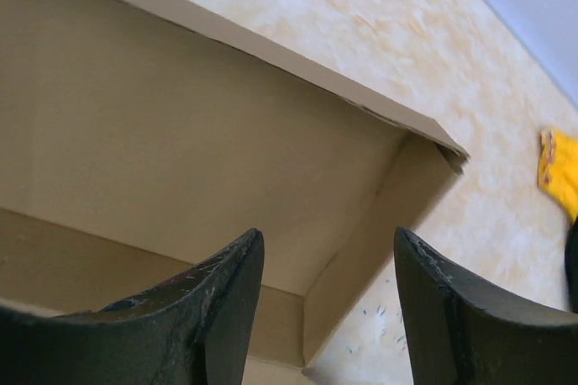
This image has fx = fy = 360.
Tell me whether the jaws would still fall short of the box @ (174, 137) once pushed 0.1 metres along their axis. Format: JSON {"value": false}
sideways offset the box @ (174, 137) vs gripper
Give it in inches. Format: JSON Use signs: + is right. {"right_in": -3.8}
